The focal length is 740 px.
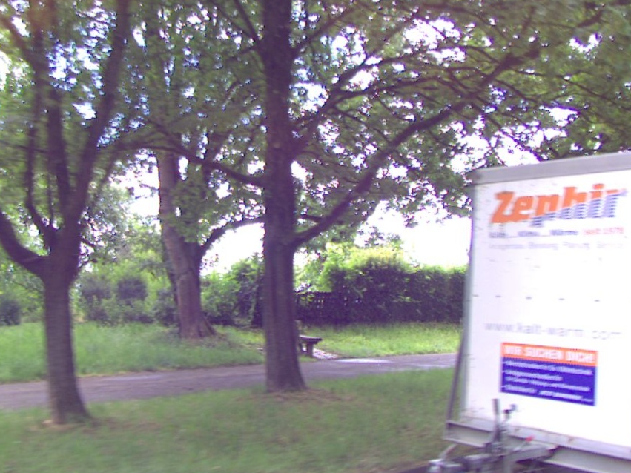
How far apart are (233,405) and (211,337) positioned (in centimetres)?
980

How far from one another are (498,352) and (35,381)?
8.73 metres

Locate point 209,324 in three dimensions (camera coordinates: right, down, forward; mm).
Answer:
(-3184, 2529, 21662)

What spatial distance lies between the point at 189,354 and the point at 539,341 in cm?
1095

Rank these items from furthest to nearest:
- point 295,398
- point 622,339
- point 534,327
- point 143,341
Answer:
1. point 143,341
2. point 295,398
3. point 534,327
4. point 622,339

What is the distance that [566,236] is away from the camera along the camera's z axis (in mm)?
5496

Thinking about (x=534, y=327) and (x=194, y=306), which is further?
(x=194, y=306)

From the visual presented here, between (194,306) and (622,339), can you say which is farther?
(194,306)

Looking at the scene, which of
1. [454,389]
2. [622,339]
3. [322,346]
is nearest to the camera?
[622,339]

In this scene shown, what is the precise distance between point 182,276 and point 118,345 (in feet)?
7.91

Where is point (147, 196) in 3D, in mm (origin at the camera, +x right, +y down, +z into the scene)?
(-4151, -957, 17779)

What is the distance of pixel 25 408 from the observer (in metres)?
7.70

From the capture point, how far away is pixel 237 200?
12422mm

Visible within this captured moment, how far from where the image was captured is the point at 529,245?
5678mm

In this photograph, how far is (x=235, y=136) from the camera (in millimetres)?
11267

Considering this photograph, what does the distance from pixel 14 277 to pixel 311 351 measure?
1232cm

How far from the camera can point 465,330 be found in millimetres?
5908

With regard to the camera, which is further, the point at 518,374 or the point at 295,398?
the point at 295,398

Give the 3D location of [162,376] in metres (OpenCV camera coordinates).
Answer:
(-2.75, 2.42, 12.89)

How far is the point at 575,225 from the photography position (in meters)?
5.45

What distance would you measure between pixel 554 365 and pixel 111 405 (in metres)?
5.05

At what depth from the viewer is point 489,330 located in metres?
5.84

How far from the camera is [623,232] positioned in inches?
206
